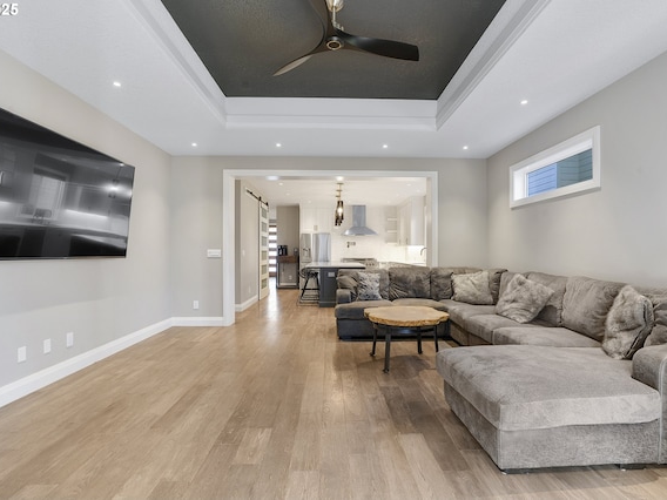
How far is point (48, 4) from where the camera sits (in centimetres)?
209

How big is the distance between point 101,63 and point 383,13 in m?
2.37

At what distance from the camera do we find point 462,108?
3.53 m

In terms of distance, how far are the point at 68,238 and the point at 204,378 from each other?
1828 millimetres

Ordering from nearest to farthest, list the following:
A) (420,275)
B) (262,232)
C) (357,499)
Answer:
(357,499)
(420,275)
(262,232)

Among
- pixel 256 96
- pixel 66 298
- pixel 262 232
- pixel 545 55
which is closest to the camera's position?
pixel 545 55

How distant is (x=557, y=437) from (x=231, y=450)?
1853 mm

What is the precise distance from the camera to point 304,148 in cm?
492

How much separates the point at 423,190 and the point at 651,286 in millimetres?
5785

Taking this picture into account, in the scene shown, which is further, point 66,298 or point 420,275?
point 420,275

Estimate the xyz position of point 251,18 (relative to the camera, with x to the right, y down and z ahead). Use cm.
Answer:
(-68, -195, 275)

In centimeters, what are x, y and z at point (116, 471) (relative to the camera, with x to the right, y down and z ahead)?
(-120, 123, 184)

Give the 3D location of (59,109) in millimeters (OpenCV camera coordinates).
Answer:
(-2564, -1315, 3110)

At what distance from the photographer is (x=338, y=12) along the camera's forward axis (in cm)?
270

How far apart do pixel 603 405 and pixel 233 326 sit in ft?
15.4

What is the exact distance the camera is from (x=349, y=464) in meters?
1.85

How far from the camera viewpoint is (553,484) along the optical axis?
1.66 metres

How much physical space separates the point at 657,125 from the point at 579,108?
37.8 inches

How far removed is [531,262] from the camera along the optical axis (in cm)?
427

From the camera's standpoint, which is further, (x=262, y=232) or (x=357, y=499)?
(x=262, y=232)

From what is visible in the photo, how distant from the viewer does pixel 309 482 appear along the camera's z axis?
1710 mm

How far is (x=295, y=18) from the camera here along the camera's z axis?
2.75m
